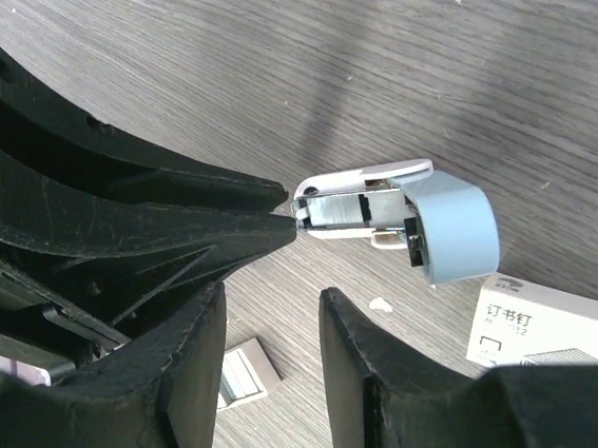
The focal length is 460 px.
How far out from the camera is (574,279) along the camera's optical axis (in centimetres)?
15.3

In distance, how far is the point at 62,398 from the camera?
0.041m

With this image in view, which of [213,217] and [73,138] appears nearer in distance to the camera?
[73,138]

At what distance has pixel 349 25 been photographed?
0.570ft

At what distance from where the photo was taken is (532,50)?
0.142 metres

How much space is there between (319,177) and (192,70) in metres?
0.091

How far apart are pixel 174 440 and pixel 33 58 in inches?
12.93

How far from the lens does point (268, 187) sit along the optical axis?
183 millimetres

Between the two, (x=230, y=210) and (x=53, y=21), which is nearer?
(x=230, y=210)

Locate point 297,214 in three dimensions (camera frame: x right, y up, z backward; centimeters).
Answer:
(-0.1, 0.4, -19.2)

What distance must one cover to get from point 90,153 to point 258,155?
9.2 cm

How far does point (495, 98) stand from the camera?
152mm

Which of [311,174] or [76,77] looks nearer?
[311,174]

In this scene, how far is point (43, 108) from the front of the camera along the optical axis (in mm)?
127

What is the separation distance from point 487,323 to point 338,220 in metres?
0.064

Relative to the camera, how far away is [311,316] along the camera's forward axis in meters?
0.225

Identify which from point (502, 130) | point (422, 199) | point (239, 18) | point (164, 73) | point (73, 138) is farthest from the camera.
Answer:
point (164, 73)

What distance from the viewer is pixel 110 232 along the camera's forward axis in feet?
0.411

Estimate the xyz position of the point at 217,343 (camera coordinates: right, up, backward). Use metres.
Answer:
(-0.022, -0.032, -0.122)

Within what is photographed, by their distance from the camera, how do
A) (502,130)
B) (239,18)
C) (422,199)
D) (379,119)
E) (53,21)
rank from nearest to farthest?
(422,199)
(502,130)
(379,119)
(239,18)
(53,21)

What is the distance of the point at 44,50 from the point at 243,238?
0.235m

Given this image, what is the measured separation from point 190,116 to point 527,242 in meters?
0.168

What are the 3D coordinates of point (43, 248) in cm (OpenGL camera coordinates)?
(-6.1, -0.6, -10.6)
